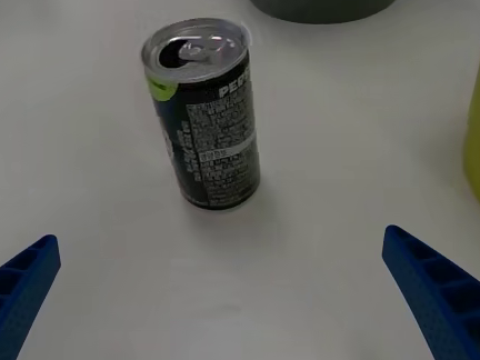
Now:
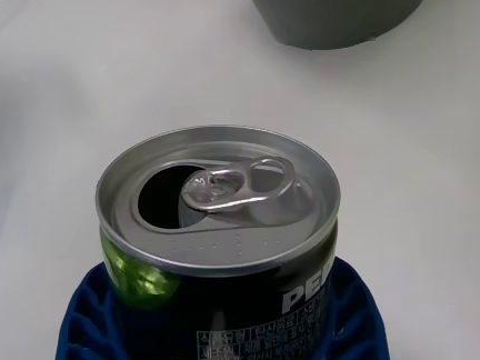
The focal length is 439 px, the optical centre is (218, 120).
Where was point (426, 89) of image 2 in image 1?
[372, 68]
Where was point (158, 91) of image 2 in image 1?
[127, 17]
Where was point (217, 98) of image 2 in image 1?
hidden
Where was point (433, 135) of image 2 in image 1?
[368, 101]
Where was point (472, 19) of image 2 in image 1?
[427, 28]
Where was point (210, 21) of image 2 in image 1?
out of view
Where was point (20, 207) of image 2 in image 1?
out of view
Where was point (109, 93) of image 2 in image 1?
[78, 8]
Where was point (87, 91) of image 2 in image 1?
[56, 1]
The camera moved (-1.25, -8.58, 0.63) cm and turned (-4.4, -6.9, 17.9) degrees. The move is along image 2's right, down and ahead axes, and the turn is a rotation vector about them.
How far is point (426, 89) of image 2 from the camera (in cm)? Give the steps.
Same point in image 1: (372, 68)
Lens distortion: small
With the camera's turn undone = (372, 68) rotated by (4.4, 6.9, -17.9) degrees = (406, -26)
Parallax in y = -26 − 89 = -115 px
Pixels from centre = -26 − 120 = -146 px
Depth = (focal length × move down − pixels from centre × move ahead) ÷ parallax = (439 × (-8.58) − (-146) × 0.63) ÷ (-115) = (-3766.62 − (-91.98)) ÷ (-115) = -3674.64 ÷ (-115) = 32.0 cm
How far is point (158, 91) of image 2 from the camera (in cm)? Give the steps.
Same point in image 1: (127, 17)
Lens distortion: small
With the camera's turn undone = (127, 17) rotated by (4.4, 6.9, -17.9) degrees = (147, 9)
Parallax in y = 9 − 91 = -82 px
Pixels from centre = 9 − 120 = -111 px
Depth = (focal length × move down − pixels from centre × move ahead) ÷ parallax = (439 × (-8.58) − (-111) × 0.63) ÷ (-82) = (-3766.62 − (-69.93)) ÷ (-82) = -3696.69 ÷ (-82) = 45.1 cm
